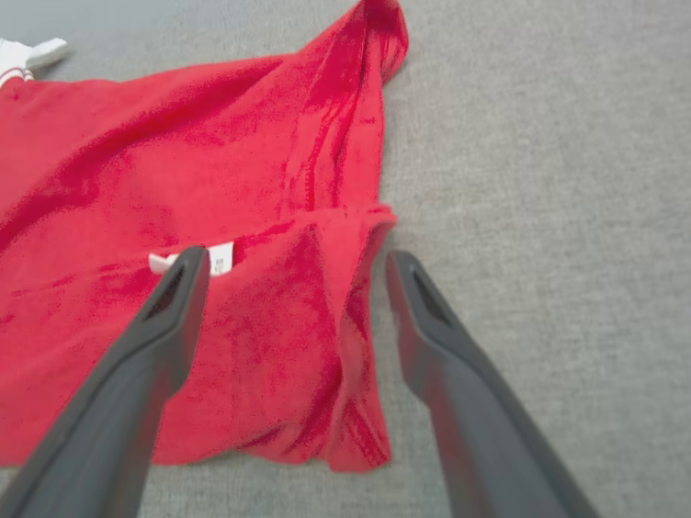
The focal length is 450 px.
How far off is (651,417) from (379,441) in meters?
0.07

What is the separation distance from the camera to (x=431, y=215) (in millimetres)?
171

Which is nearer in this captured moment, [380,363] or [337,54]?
[380,363]

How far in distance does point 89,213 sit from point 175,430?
11.7cm

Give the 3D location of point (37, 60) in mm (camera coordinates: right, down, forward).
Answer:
(-232, -150, 306)

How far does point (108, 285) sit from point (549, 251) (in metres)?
0.16

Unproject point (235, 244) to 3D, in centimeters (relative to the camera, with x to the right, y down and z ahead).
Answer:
(-4.2, -0.6, 16.7)

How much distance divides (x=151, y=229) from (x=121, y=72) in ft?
0.51

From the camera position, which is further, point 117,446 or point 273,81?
point 273,81

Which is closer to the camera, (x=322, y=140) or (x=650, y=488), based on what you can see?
(x=650, y=488)

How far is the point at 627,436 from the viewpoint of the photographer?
12.9 cm

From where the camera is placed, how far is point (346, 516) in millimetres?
134

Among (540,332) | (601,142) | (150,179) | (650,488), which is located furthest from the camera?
(150,179)

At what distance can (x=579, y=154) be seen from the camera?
0.17m

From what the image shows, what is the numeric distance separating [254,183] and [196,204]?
0.03 meters

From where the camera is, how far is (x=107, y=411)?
0.210ft

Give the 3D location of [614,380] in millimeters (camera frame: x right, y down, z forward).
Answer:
(76, 35, 136)

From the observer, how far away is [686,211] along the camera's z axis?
0.506 ft

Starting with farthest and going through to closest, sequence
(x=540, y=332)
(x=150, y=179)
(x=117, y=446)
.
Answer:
(x=150, y=179)
(x=540, y=332)
(x=117, y=446)

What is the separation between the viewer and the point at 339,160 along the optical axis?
0.19 metres

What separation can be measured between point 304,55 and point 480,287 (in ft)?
0.44

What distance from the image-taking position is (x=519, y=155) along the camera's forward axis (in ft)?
0.58

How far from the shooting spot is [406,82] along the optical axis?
8.20 inches
